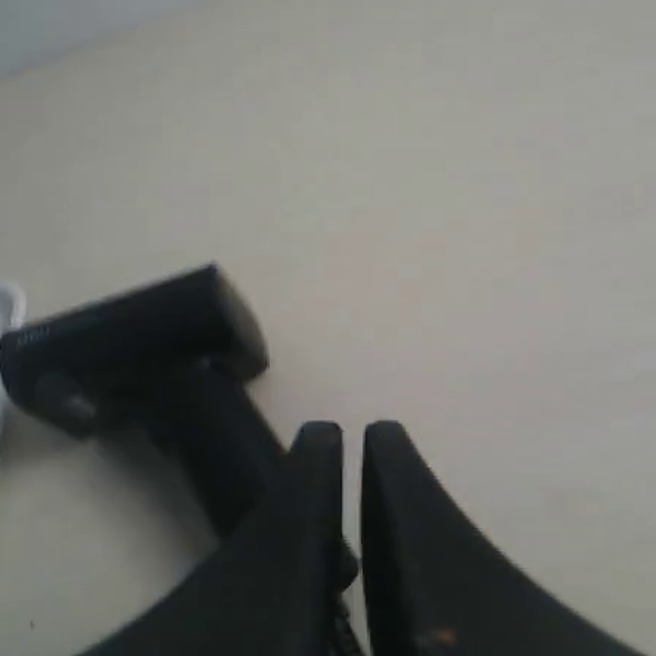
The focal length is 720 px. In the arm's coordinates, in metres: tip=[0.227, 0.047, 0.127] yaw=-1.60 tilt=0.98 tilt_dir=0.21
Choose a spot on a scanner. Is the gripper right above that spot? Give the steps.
Scanner: at (130, 347)
Where the gripper would land: (498, 624)
Offset right in the image ≈ -0.130 m
Offset up in the image ≈ 0.098 m
Image right, in the arm's axes = (cos(yaw), sin(yaw)) = (cos(-1.60), sin(-1.60)) = (-0.029, -1.000)
Image up, in the arm's axes = (-sin(yaw), cos(yaw)) = (1.000, -0.029)
Move = offset right × image right + offset up × image up = -0.130 × (-0.029, -1.000) + 0.098 × (1.000, -0.029) = (0.102, 0.127) m
Goal = tip + move = (0.227, 0.047) + (0.102, 0.127) = (0.329, 0.174) m
Length of the move = √(0.102² + 0.127²) = 0.163 m
Lined up (within 0.02 m)? 0.163 ≥ 0.02, so no
